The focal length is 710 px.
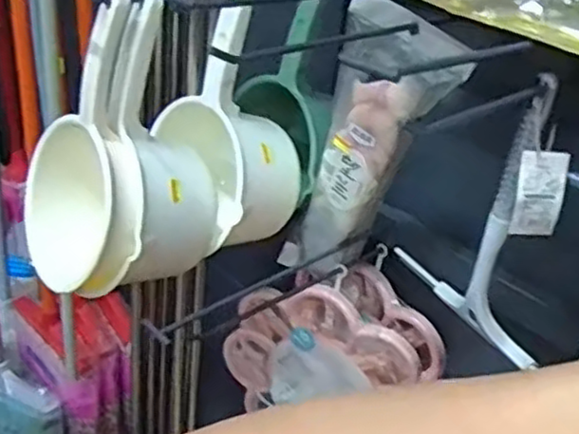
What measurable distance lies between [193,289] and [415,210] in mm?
341

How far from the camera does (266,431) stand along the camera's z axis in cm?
32.8

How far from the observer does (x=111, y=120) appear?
2.043 feet

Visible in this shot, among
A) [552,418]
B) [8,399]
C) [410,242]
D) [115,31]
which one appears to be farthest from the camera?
[8,399]

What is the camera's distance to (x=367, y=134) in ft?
2.173

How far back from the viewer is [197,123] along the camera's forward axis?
0.758 metres

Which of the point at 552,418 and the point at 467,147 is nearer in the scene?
the point at 552,418

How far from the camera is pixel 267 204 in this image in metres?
0.728

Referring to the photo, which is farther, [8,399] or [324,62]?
[8,399]

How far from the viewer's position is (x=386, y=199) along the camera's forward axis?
2.562 feet

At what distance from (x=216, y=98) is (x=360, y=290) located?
0.303 meters

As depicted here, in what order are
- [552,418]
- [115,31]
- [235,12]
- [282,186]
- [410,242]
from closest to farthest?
[552,418] → [115,31] → [235,12] → [282,186] → [410,242]

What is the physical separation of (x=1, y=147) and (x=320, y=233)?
1.000 metres

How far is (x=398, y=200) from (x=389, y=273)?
0.103 metres

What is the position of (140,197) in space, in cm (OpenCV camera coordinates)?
(-13.1, -1.8, 61.8)

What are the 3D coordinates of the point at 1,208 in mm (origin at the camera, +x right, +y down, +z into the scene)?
(-599, -18, 1474)

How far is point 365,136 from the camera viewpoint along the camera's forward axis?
663mm

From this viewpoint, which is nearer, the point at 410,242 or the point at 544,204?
the point at 544,204

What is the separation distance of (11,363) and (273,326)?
1.960 ft

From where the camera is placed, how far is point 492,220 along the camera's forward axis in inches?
21.36

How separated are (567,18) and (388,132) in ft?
0.647

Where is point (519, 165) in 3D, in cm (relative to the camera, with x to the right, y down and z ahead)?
(16.7, -3.7, 50.8)

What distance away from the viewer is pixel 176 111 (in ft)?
2.418
